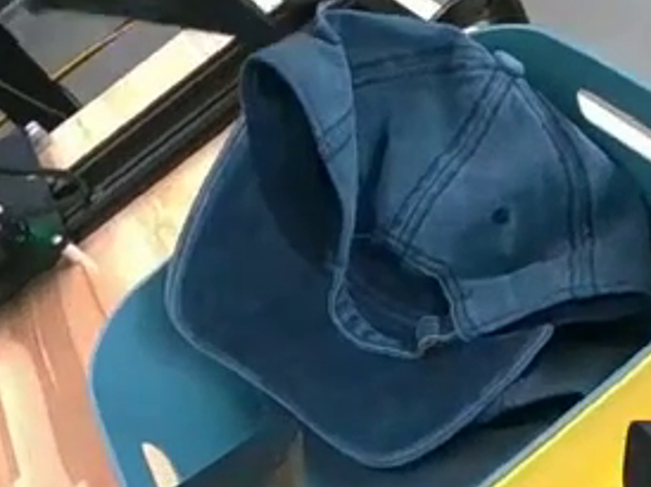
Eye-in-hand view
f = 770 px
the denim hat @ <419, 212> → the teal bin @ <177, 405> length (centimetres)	15.6
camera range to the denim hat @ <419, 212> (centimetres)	36.0
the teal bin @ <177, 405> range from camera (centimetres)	39.0
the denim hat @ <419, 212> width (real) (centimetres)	20.3
